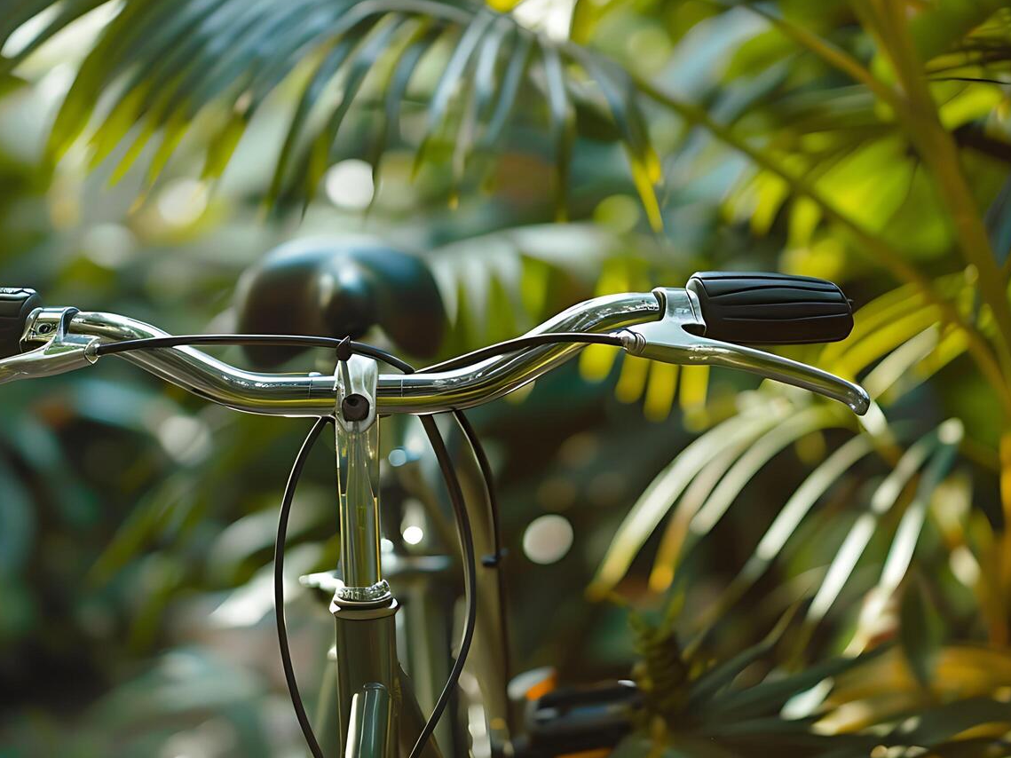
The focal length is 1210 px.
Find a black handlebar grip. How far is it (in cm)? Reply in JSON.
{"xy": [771, 308], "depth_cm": 72.1}
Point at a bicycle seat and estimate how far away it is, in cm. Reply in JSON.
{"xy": [341, 296], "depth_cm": 94.1}
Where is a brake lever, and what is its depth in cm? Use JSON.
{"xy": [728, 353], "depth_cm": 68.1}
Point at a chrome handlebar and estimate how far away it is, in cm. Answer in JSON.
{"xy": [400, 389], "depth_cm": 71.8}
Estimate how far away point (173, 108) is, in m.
1.101
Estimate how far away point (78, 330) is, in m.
0.744
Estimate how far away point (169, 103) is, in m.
1.101
